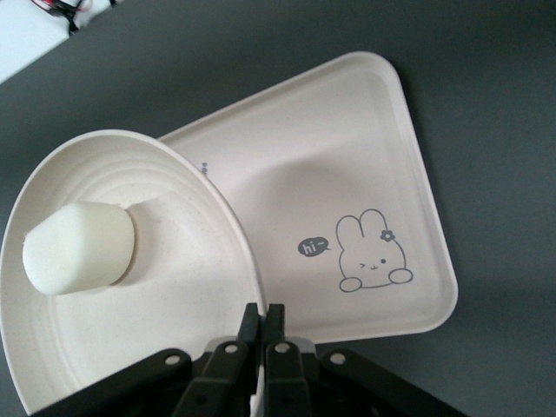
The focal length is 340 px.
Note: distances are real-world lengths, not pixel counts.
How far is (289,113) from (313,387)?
232mm

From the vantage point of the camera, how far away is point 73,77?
39.8 centimetres

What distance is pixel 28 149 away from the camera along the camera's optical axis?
437mm

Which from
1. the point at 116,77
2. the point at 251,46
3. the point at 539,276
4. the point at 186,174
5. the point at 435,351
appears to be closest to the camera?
the point at 186,174

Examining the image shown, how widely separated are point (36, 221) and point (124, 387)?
0.151 m

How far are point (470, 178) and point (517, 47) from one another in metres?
0.093

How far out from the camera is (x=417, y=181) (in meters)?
0.254

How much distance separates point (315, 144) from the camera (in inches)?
11.20

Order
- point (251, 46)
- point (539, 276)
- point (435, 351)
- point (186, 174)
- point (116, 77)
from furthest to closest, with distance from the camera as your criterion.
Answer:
point (116, 77) → point (251, 46) → point (435, 351) → point (539, 276) → point (186, 174)

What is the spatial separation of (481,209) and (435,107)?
0.271 ft

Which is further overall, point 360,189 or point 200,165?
point 200,165

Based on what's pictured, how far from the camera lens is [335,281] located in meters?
0.283

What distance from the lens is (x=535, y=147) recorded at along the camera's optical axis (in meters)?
0.227

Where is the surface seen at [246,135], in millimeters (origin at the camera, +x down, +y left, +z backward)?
(-68, 31, -308)

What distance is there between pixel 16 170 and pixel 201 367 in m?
0.479

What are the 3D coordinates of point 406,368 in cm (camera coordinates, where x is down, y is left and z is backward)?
(12.7, -10.0, -26.6)

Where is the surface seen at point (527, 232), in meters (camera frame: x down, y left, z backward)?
(0.016, -0.172, -0.231)

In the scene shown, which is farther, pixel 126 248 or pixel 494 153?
pixel 494 153

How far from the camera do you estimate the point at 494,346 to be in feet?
0.792

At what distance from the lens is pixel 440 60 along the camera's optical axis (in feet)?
0.811

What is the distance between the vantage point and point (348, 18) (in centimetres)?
27.2

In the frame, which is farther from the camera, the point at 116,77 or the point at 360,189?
the point at 116,77

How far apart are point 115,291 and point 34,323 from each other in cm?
5.8
